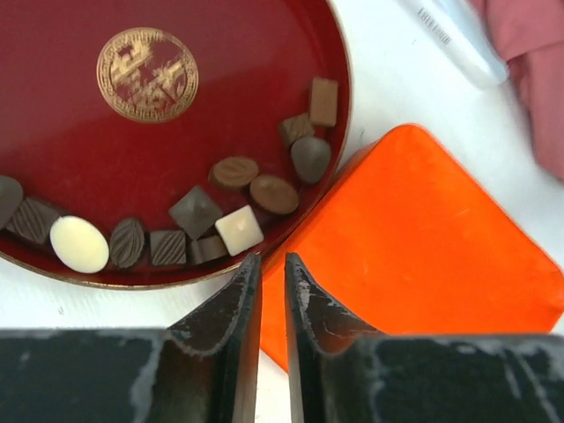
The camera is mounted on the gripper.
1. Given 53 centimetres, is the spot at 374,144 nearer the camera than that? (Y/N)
Y
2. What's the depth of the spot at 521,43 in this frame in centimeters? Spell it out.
thirty-four centimetres
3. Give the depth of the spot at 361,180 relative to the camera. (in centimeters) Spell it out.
twenty-five centimetres
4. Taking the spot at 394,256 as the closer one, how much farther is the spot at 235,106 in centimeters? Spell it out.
four centimetres
